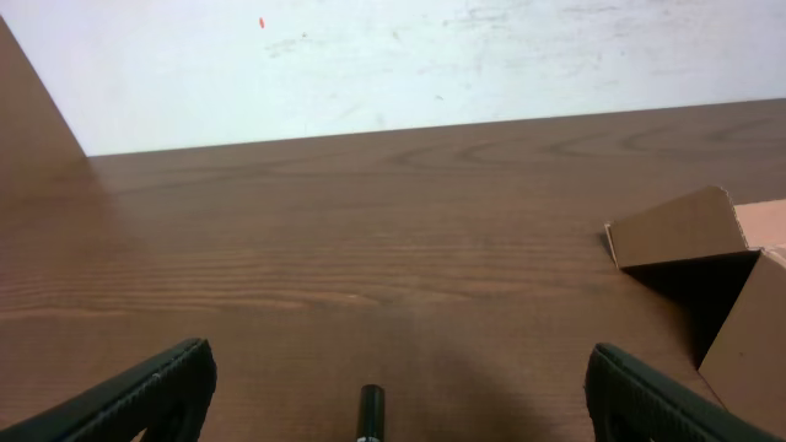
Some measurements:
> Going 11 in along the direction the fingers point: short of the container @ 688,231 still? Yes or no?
No.
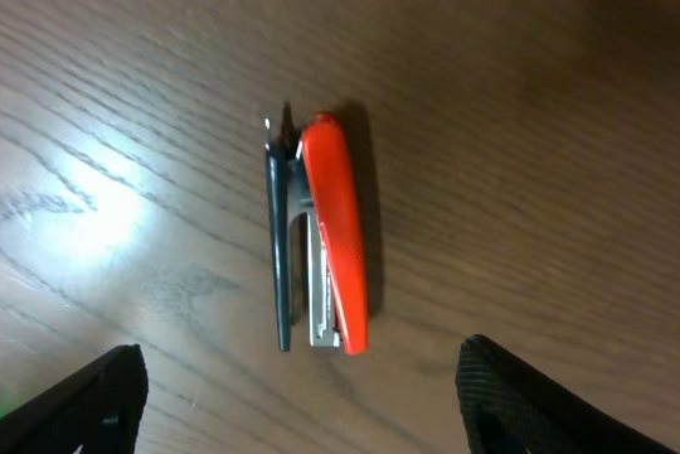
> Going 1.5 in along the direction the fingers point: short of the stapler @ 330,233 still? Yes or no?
Yes.
